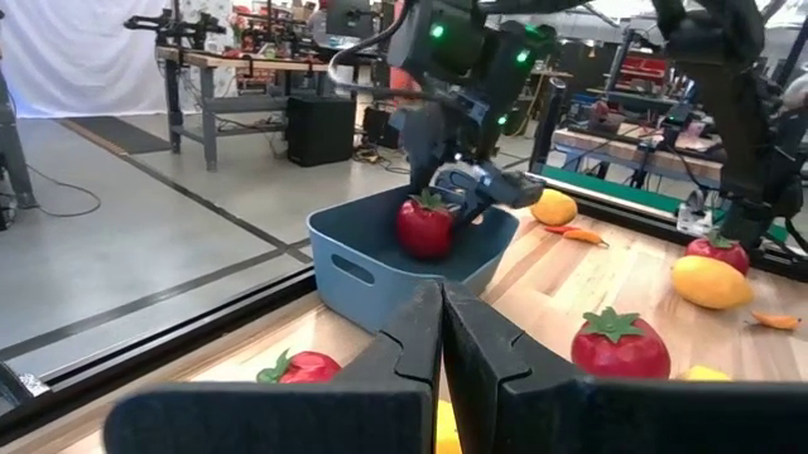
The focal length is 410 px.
Is the tomato @ column 619, row 346 inside a full-height crop that spans from the image's left edge to the gripper?
A) yes
B) no
Answer:
B) no
Should a planner that only sees the left half of the picture be able to grasp the tomato @ column 619, row 346?
A) no
B) yes
Answer:
A) no
